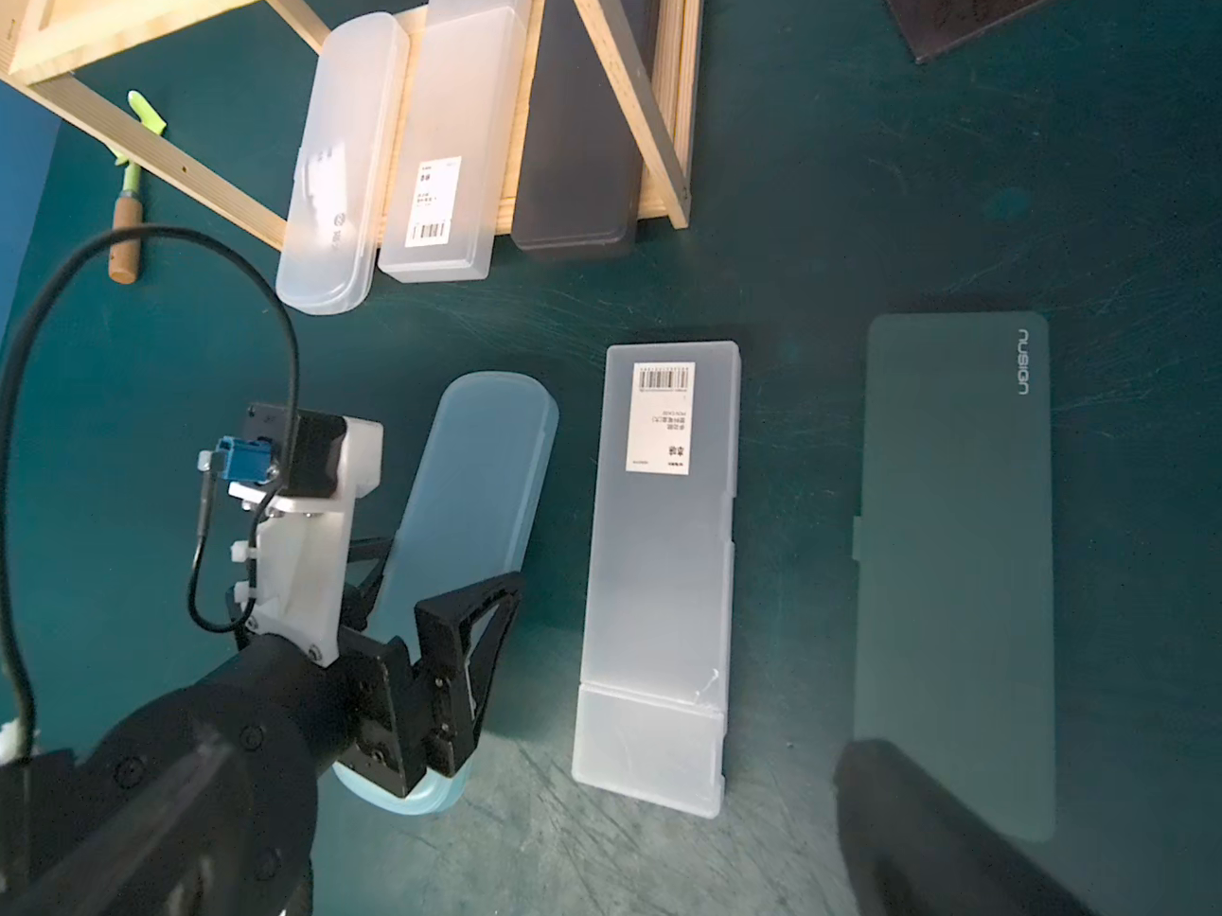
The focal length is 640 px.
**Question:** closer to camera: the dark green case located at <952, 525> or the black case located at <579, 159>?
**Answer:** The dark green case.

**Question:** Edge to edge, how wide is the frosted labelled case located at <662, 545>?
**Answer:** 7.1 centimeters.

